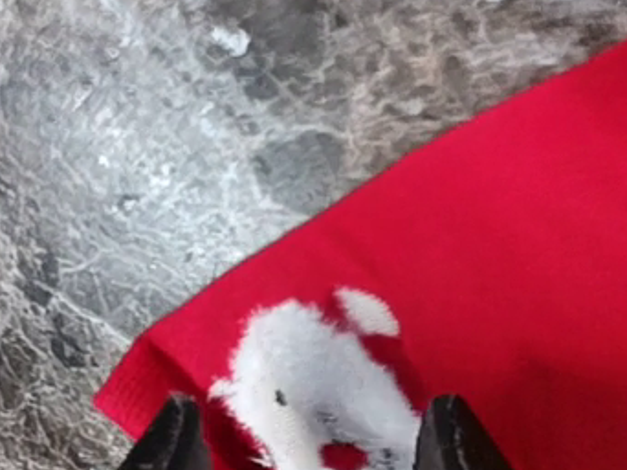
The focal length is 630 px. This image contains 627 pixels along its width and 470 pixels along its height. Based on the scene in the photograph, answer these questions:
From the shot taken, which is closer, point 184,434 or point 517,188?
point 184,434

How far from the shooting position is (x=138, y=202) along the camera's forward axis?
0.126 meters

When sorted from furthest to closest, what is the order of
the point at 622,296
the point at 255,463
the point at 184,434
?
the point at 255,463 > the point at 622,296 > the point at 184,434

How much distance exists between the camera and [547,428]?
10.8cm

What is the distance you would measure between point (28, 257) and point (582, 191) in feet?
0.382

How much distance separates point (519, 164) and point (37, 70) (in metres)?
0.102

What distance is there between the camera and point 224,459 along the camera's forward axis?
0.400 ft

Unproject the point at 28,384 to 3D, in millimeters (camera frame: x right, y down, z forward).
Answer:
(-69, 37, 139)

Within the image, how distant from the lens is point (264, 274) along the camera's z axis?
4.70 inches

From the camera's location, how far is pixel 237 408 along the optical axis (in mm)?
122

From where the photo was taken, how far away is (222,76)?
0.387 ft

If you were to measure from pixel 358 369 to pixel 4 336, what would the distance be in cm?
8.6

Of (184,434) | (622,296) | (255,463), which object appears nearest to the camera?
(184,434)

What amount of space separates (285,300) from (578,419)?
0.060m

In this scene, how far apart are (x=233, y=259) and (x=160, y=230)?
1.7cm

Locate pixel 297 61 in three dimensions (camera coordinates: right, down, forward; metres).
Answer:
(-0.003, -0.032, 0.114)

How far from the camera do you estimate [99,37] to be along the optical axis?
0.123 metres

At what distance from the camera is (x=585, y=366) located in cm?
10.4

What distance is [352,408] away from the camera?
11.6cm

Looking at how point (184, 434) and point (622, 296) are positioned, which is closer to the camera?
point (184, 434)

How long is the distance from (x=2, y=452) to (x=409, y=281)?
4.53 inches

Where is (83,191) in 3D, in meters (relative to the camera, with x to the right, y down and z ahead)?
(-0.049, -0.009, 0.128)
